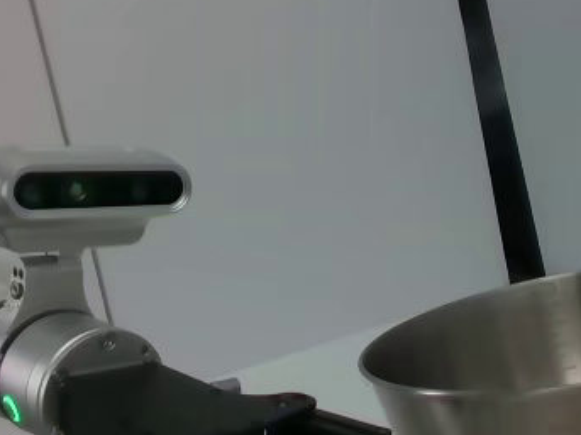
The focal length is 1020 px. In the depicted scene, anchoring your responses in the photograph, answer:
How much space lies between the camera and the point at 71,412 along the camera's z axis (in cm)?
41.0

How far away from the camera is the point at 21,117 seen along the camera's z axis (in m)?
0.891

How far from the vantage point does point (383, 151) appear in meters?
1.059

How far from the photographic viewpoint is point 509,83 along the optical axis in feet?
3.387

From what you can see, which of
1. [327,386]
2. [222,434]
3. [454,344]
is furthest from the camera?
[327,386]

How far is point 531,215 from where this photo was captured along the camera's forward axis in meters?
1.059

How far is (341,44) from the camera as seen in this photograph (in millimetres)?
1039

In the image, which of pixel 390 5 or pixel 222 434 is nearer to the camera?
pixel 222 434

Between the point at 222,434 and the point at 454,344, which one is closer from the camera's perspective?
the point at 222,434

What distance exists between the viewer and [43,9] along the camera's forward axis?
90.4cm

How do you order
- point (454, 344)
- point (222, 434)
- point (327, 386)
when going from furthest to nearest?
1. point (327, 386)
2. point (454, 344)
3. point (222, 434)

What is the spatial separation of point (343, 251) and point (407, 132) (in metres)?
0.149

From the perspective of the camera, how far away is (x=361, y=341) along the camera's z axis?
97.8cm

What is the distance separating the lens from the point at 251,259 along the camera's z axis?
0.983 m

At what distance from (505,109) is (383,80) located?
5.13 inches

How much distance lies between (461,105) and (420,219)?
0.447 ft

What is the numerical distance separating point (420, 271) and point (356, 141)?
15.5cm

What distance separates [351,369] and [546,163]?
311 millimetres

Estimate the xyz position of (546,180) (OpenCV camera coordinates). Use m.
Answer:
(0.258, -0.038, 1.016)

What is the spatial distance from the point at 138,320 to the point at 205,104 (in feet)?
0.683

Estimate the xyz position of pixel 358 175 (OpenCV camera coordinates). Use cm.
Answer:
(6.9, -4.3, 104.3)

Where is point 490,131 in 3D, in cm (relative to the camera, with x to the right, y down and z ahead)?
(21.8, -9.5, 110.5)

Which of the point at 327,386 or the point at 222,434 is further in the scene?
the point at 327,386
